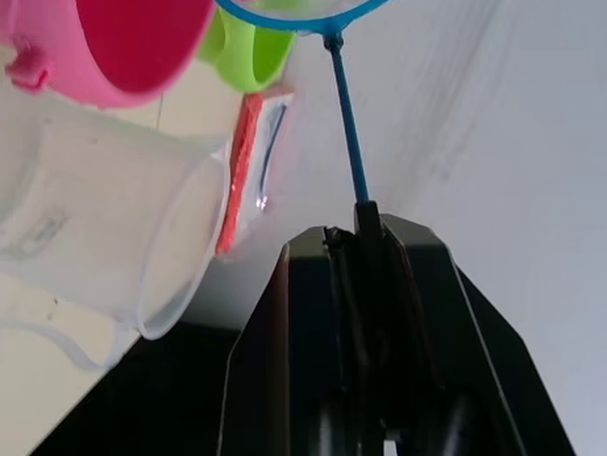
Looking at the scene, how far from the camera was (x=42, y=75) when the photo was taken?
0.163 m

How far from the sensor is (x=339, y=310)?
67mm

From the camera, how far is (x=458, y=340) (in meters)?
0.061

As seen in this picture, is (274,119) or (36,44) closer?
(36,44)

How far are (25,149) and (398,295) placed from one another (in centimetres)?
20.6

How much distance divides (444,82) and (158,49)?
1.850ft

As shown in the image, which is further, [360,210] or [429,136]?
[429,136]

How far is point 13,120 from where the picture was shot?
224 millimetres

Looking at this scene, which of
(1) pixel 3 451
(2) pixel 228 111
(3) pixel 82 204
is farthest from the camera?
(2) pixel 228 111

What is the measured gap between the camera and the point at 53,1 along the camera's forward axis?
0.143 metres

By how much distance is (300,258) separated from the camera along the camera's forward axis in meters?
0.074

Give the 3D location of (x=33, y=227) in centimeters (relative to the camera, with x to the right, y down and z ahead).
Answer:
(-11.7, 0.0, 22.4)

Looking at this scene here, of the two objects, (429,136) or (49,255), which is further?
(429,136)

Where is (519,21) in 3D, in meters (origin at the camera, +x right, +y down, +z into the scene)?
(0.273, -0.260, 0.663)

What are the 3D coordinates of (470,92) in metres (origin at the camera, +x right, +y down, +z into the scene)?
(0.225, -0.181, 0.705)

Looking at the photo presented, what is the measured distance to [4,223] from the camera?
227 millimetres

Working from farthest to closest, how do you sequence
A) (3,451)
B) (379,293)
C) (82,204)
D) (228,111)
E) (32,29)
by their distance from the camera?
1. (228,111)
2. (3,451)
3. (82,204)
4. (32,29)
5. (379,293)

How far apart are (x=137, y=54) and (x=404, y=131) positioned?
0.573m

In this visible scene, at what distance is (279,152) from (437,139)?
225mm

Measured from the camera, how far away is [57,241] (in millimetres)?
224

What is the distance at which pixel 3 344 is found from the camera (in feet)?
1.098

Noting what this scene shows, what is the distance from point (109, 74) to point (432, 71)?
594mm

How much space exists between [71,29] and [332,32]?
76 mm
